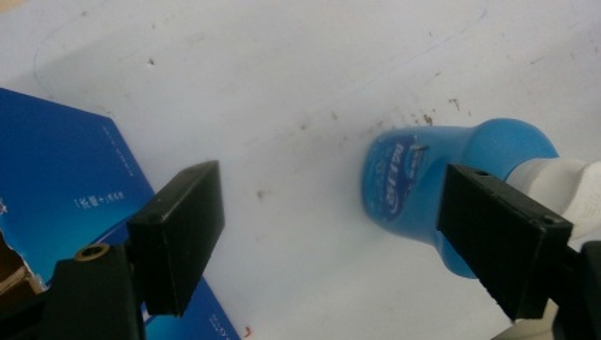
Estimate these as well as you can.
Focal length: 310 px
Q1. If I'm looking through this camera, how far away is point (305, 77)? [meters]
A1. 0.289

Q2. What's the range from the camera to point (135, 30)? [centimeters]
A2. 27.3

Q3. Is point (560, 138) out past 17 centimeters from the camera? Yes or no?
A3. Yes.

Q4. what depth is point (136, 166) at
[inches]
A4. 10.8

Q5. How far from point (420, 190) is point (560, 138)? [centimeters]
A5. 24.2

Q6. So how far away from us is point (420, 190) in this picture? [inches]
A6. 7.4

